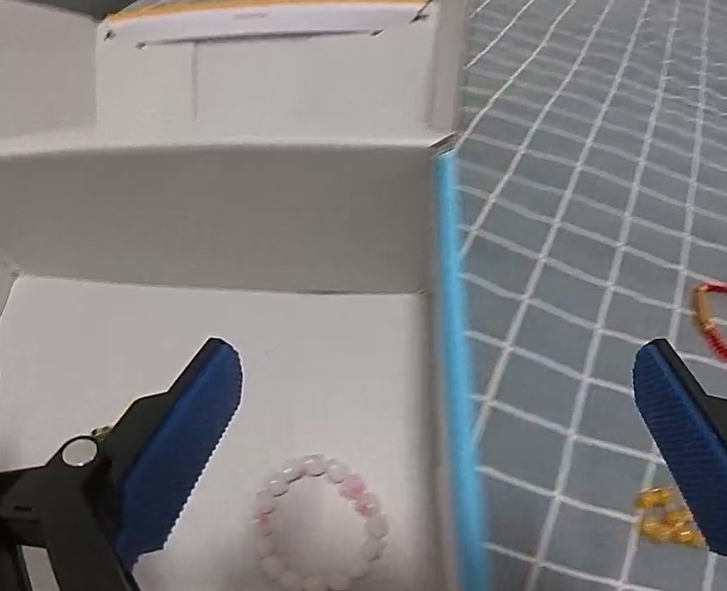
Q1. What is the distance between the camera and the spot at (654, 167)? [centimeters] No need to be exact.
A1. 37 centimeters.

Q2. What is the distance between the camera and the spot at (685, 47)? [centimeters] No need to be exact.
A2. 50 centimeters.

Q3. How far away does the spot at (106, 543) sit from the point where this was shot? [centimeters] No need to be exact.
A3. 6 centimeters.

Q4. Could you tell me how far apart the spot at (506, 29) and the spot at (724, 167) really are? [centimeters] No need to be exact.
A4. 31 centimeters.

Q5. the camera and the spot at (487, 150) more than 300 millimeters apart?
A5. Yes.

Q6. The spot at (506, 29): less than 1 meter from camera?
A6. Yes.

